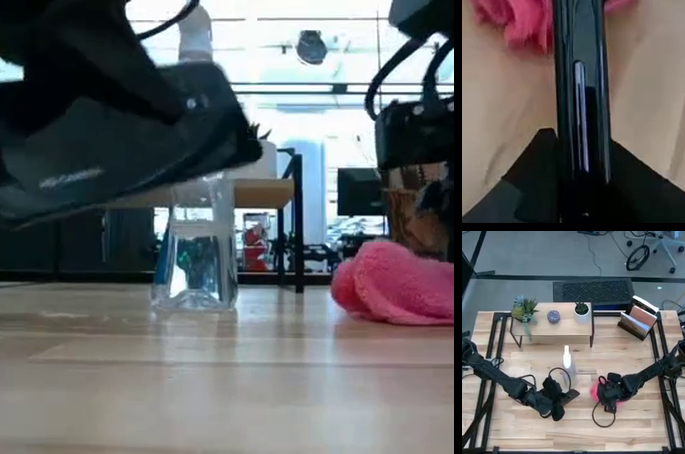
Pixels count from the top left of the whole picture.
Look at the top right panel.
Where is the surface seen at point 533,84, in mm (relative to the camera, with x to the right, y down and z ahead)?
(-29, -19, 274)

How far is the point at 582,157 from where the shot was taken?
7.7cm

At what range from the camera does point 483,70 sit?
0.26 meters

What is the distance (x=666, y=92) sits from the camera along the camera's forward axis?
12.36 inches

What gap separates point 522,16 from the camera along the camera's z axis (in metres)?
0.26

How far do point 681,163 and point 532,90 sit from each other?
0.12m

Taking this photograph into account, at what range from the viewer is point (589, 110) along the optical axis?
0.08 metres

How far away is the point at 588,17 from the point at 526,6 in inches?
7.47

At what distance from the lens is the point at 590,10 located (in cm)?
7.9

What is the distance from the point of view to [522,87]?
0.27 meters

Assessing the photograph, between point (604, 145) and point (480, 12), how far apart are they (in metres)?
0.23

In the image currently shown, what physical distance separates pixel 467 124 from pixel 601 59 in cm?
18.0

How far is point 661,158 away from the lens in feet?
0.93

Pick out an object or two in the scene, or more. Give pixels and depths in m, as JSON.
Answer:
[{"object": "black smartphone", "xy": [575, 53], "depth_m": 0.078}]

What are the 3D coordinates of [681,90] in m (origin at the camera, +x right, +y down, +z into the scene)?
(0.086, -0.017, 0.321)
